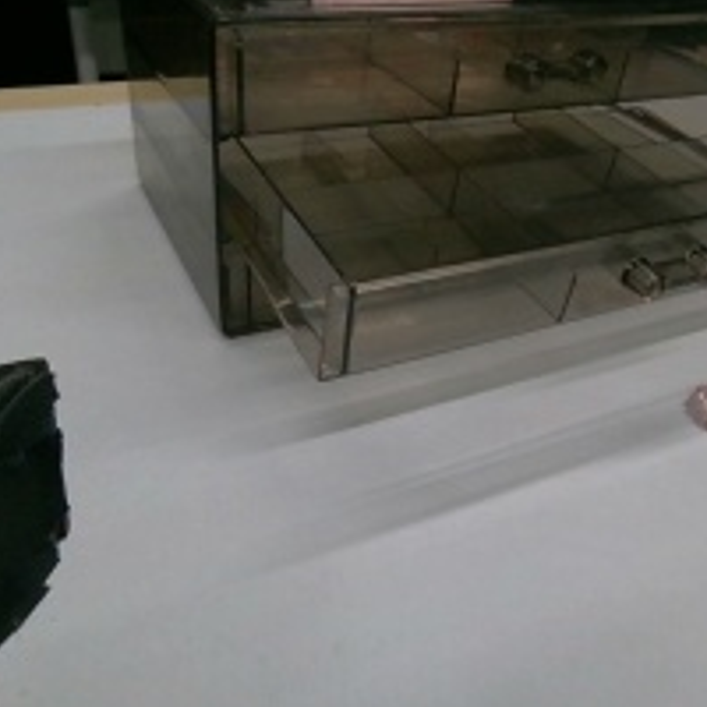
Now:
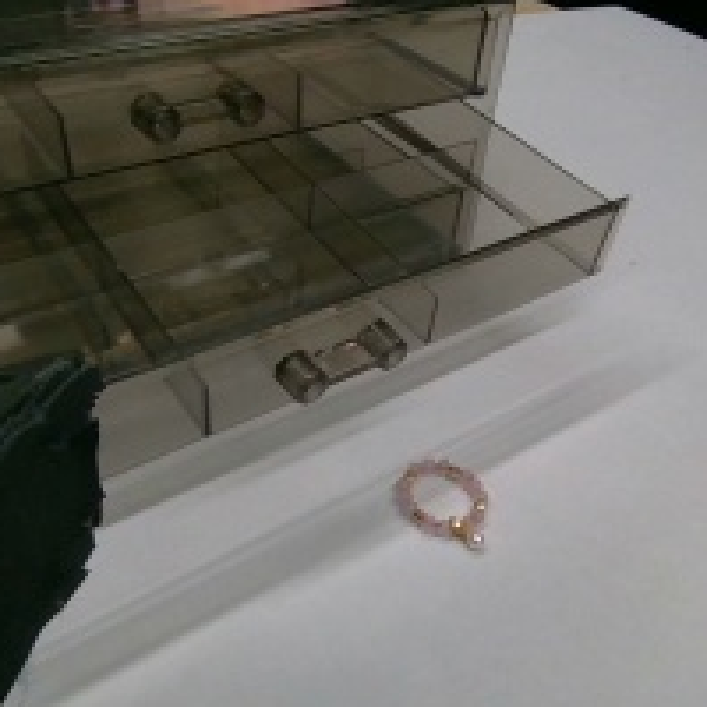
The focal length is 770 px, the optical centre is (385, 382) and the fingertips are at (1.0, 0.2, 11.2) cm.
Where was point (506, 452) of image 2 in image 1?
out of view
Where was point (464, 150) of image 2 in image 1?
out of view
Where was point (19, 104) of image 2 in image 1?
[434, 48]
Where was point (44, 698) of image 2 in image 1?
[428, 509]
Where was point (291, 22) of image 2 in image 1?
[634, 6]
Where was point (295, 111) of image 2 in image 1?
[616, 83]
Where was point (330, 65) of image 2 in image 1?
[654, 45]
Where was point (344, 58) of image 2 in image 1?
[666, 41]
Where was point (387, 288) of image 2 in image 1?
[706, 219]
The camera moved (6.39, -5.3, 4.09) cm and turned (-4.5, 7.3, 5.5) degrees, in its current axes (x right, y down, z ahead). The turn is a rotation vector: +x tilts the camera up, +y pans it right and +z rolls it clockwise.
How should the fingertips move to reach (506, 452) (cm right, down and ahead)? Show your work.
In image 1: out of view, so can't triangulate
Estimated depth ≈ 24.3 cm
Right of the camera = (x - centre x) · depth / focal length = (506 - 385) · 24.3 / 770 = 3.8 cm
Down from the camera = (y - centre y) · depth / focal length = (452 - 382) · 24.3 / 770 = 2.2 cm
Offset = (right, down, depth) - fingertips = (3.8, 2.2, 24.3) - (1.0, 0.2, 11.2) = (2.8, 2.0, 13.1) cm
Between the fingers? no
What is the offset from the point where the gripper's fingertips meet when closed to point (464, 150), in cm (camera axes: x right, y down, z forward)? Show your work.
In image 1: out of view, so can't triangulate
Estimated depth ≈ 28.0 cm
Right of the camera = (x - centre x) · depth / focal length = (464 - 385) · 28.0 / 770 = 2.9 cm
Down from the camera = (y - centre y) · depth / focal length = (150 - 382) · 28.0 / 770 = -8.4 cm
Offset = (right, down, depth) - fingertips = (2.9, -8.4, 28.0) - (1.0, 0.2, 11.2) = (1.9, -8.6, 16.8) cm
Between the fingers? no
